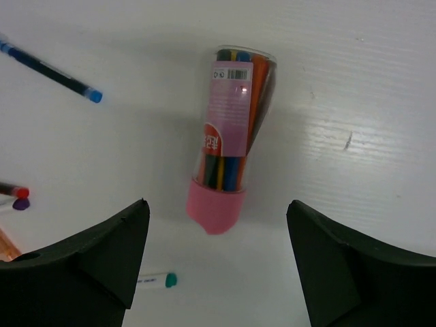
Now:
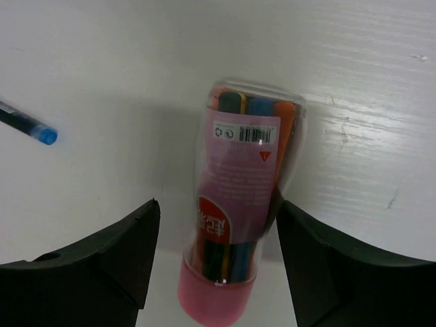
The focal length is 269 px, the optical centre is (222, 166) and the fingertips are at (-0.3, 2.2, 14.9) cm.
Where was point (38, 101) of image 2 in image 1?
[90, 70]
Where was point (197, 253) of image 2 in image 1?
[201, 168]
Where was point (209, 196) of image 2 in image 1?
[209, 121]
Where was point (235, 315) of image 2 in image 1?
[230, 220]
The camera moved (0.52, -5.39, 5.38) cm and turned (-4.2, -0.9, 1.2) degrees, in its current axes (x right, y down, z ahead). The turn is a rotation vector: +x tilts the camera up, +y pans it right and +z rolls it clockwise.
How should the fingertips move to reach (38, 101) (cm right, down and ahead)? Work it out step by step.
Same point in image 1: (90, 70)
Lens distortion: small
Corrected for the turn = (90, 70) rotated by (4.2, 0.9, -1.2) degrees = (89, 51)
Parallax in x = 89 − 38 = 51 px
Pixels from centre = 89 − 222 = -133 px
Depth = (focal length × move right − pixels from centre × move ahead) / parallax = (269 × 0.52 − (-133) × 5.38) / 51 = (139.88 − (-715.54)) / 51 = 855.42 / 51 = 16.8 cm
Right of the camera ≈ -11.7 cm
Down from the camera ≈ -4.2 cm
Offset = (right, down, depth) − fingertips = (-11.7, -4.2, 16.8) − (-0.3, 2.2, 14.9) = (-11.4, -6.4, 1.9) cm
Between the fingers? no
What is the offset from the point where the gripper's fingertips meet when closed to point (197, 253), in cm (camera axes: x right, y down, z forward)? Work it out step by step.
Same point in image 1: (201, 168)
Lens distortion: small
Corrected for the turn = (201, 168) rotated by (4.2, 0.9, -1.2) degrees = (205, 149)
Parallax in y = 149 − 253 = -104 px
Pixels from centre = 149 − 166 = -17 px
Depth = (focal length × move down − pixels from centre × move ahead) / parallax = (269 × (-5.39) − (-17) × 5.38) / (-104) = (-1449.91 − (-91.46)) / (-104) = -1358.45 / (-104) = 13.1 cm
Right of the camera = (x − centre x) × depth / focal length = (197 − 222) × 13.1 / 269 = -1.2 cm
Down from the camera = (y − centre y) × depth / focal length = (253 − 166) × 13.1 / 269 = 4.2 cm
Offset = (right, down, depth) − fingertips = (-1.2, 4.2, 13.1) − (-0.3, 2.2, 14.9) = (-0.9, 2.0, -1.8) cm
Between the fingers? maybe
